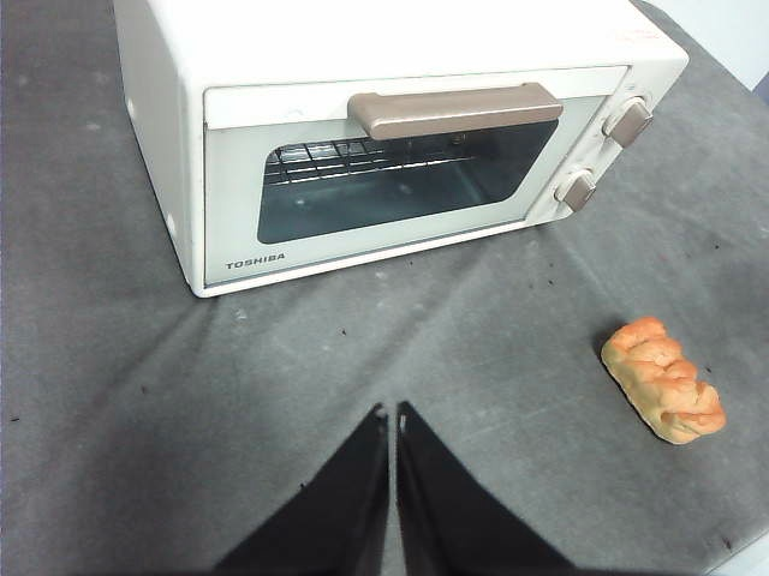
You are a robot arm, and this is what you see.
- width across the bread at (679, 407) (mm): 55
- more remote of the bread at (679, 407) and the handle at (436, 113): bread
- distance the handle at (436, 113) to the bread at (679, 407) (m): 0.294
